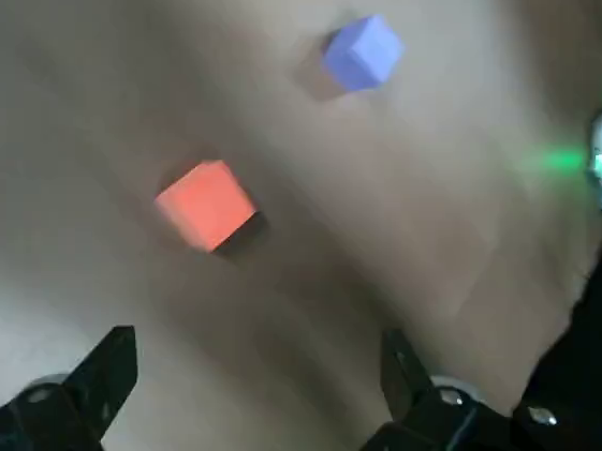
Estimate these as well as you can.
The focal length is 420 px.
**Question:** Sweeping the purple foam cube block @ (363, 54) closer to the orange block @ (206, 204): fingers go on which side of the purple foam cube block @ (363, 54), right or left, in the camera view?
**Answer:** right

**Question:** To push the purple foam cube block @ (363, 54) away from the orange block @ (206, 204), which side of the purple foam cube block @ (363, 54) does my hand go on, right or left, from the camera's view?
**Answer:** left

